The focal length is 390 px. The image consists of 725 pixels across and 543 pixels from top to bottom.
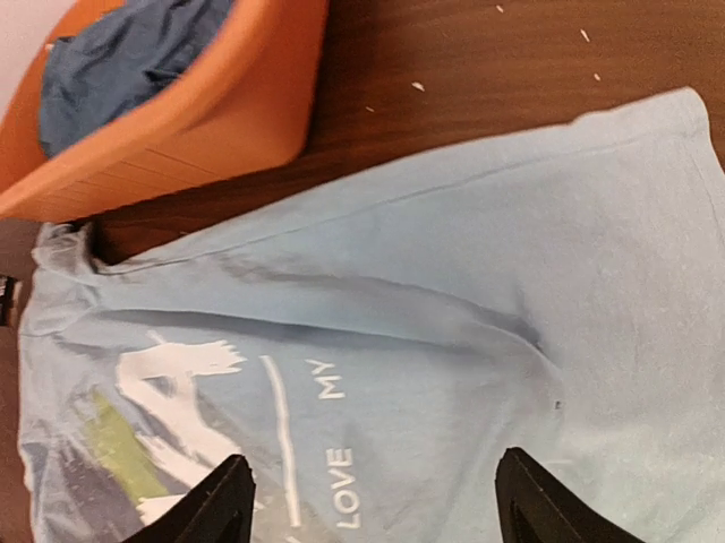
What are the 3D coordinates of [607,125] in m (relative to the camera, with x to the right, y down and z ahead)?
(0.126, -0.076, 0.165)

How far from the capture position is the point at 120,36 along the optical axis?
0.703 ft

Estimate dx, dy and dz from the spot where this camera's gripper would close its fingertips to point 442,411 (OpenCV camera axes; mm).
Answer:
(32, 9, 70)

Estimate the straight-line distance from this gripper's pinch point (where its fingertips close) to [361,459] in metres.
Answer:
0.085

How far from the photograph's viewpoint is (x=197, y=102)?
0.117 meters

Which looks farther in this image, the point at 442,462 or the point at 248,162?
the point at 248,162

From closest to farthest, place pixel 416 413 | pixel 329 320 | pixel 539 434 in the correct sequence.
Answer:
pixel 539 434 → pixel 416 413 → pixel 329 320

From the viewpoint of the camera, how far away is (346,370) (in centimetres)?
18.1

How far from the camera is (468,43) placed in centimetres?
20.5

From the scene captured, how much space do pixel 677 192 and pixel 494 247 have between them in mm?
103

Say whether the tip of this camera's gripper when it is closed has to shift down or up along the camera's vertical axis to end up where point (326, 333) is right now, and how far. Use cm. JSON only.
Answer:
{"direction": "up", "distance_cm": 2.3}

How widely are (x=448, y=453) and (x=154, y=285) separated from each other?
21.2cm

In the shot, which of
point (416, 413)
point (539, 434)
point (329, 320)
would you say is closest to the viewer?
point (539, 434)

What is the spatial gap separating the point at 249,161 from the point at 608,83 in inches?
8.21

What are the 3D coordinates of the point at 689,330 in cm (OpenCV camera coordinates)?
(14.7, 2.8, 13.1)

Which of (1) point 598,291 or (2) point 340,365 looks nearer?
(1) point 598,291

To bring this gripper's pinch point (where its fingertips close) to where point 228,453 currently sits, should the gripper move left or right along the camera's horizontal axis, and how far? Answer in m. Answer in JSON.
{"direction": "left", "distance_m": 0.081}

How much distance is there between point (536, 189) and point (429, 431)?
124mm

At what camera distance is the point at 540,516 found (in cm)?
6.2

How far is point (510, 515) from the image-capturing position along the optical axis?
0.258 feet

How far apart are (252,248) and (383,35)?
0.166m

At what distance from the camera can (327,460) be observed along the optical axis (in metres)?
0.174

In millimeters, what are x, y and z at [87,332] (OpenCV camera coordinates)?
(-231, 52, 256)

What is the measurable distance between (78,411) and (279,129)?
26.9 centimetres

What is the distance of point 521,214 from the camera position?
17.0 centimetres

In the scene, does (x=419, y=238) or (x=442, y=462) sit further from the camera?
(x=419, y=238)

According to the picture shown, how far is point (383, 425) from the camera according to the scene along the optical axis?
169 mm
